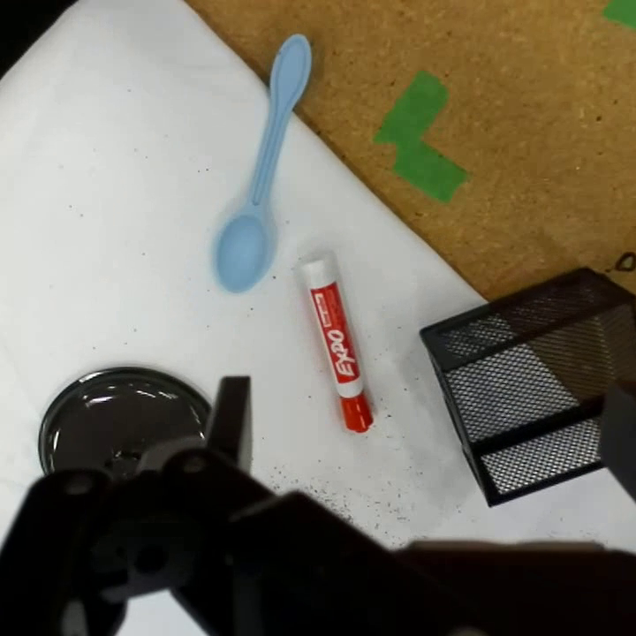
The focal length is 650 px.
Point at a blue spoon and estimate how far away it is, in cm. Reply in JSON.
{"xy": [243, 252], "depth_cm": 38.5}
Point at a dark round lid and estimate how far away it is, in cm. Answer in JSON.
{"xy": [120, 415], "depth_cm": 41.8}
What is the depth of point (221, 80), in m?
0.353
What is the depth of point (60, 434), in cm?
42.3
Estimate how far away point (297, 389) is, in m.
0.425
